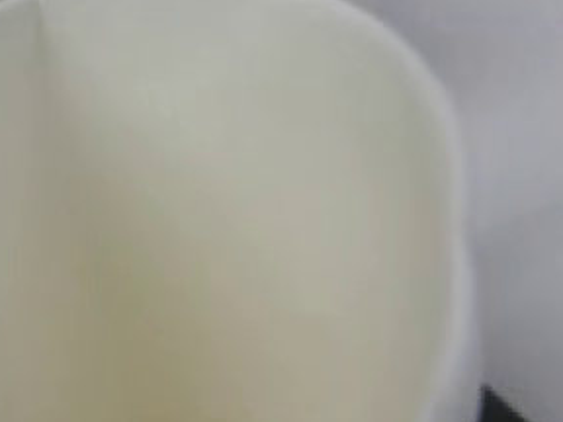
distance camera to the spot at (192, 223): 14.1 centimetres.
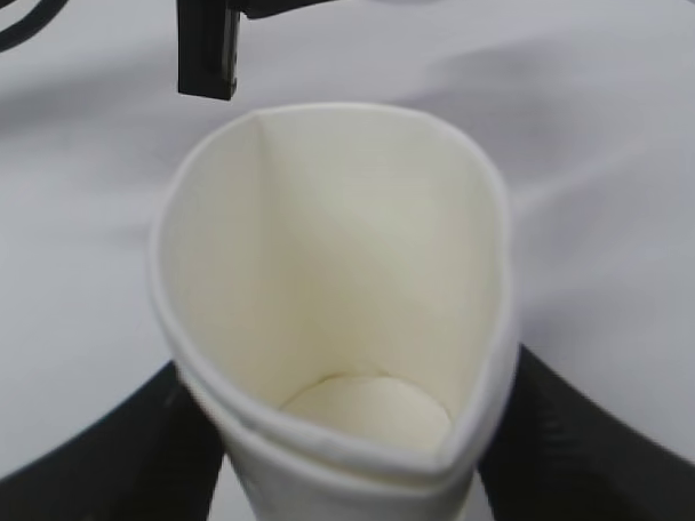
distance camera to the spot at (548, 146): 29.8 centimetres.
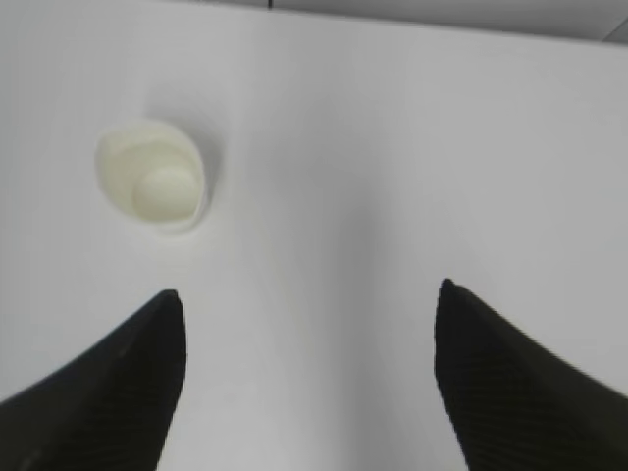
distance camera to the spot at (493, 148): 43.0 centimetres.
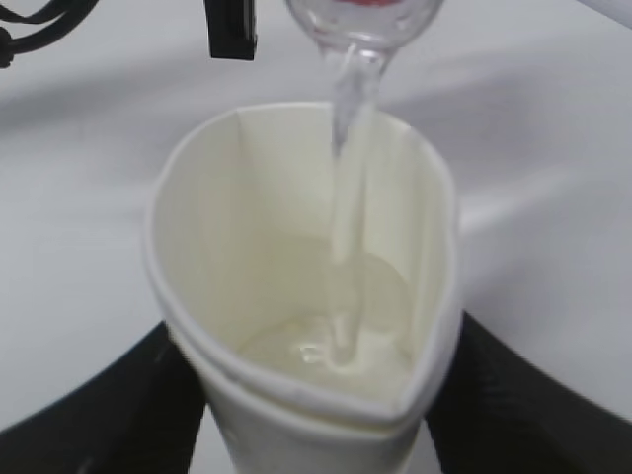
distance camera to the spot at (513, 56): 37.7 centimetres.
